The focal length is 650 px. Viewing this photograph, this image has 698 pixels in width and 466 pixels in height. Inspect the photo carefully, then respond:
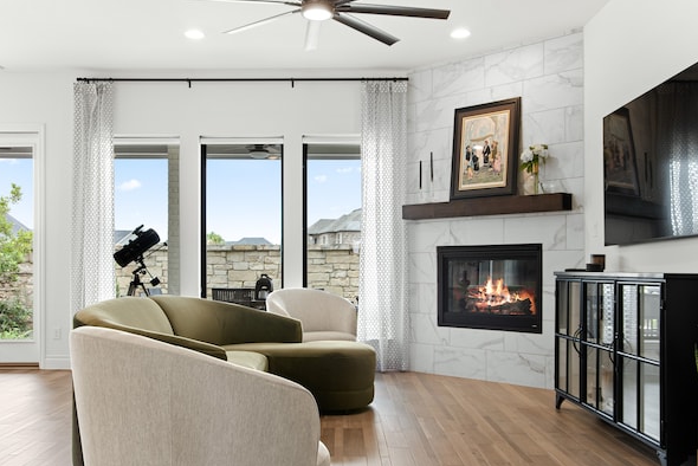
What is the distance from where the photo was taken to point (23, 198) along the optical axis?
21.7ft

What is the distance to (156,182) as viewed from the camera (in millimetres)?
6609

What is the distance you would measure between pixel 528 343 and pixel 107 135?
14.3ft

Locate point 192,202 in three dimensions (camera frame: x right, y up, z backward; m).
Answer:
(-1.54, 0.30, -6.44)

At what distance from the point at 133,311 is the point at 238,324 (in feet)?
3.97

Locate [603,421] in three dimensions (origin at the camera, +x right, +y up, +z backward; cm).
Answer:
(153, -113, -391)

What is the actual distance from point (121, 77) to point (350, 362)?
12.7ft

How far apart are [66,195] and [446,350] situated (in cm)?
393

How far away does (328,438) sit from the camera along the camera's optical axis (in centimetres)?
375

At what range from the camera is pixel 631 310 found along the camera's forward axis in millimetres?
3386

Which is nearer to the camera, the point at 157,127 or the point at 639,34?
the point at 639,34

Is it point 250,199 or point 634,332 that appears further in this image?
point 250,199

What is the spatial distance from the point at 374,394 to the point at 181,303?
1551 millimetres

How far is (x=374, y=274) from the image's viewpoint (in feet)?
20.4

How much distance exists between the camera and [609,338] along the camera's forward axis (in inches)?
143

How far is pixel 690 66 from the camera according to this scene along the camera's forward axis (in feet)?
11.1

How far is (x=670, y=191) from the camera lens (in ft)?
11.4

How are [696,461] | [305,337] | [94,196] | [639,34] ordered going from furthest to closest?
[94,196] > [305,337] > [639,34] > [696,461]

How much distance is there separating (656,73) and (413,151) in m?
2.71

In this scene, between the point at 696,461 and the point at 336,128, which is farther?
the point at 336,128

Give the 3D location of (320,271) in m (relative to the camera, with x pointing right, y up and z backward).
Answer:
(-0.29, -0.38, -6.54)

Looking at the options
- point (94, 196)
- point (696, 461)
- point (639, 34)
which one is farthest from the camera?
point (94, 196)

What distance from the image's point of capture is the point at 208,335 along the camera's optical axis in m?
4.58
